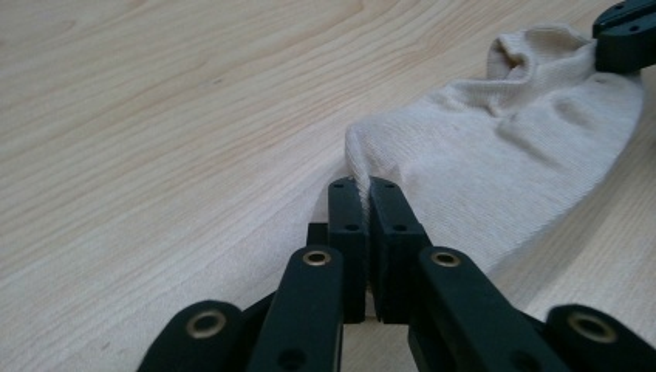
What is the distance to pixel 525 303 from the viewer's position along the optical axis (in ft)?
0.440

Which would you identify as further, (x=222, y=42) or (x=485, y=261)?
(x=222, y=42)

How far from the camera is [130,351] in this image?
118 mm

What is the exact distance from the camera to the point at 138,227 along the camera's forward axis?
145mm

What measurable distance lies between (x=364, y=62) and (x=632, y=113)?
0.452ft

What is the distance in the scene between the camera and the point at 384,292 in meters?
0.078

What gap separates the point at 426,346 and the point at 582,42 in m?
0.175

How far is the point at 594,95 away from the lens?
0.147 m

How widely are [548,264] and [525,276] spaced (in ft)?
0.045

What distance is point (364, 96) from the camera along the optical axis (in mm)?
198

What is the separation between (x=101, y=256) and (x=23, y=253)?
31 mm

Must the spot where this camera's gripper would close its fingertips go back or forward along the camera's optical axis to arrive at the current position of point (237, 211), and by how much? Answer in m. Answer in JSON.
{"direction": "forward", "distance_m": 0.039}

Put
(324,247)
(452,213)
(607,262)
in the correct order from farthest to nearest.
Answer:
(607,262) > (452,213) > (324,247)

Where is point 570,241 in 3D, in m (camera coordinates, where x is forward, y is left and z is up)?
(0.151, -0.111, -0.025)

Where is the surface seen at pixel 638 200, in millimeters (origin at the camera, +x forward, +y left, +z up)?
(167, -156, -8)

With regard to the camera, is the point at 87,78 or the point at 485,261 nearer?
the point at 485,261

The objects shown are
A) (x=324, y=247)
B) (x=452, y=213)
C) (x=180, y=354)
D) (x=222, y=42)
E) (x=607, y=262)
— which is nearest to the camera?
(x=180, y=354)

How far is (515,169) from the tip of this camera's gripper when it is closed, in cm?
6.2

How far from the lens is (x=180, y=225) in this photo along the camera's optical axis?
0.146 m

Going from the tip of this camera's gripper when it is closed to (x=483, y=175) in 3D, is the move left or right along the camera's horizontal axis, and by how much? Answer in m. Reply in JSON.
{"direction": "right", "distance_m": 0.047}

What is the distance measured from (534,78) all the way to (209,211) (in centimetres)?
15.9

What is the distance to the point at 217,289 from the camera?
0.432ft

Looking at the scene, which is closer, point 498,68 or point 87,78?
point 498,68

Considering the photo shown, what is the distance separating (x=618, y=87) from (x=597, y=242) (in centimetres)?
7.0

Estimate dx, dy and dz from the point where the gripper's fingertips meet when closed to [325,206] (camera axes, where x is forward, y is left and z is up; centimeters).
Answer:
(4.2, 1.1, -0.3)

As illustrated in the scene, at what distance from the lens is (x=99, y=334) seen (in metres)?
0.121

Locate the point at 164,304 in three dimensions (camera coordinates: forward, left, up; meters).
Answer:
(0.127, 0.062, -0.046)
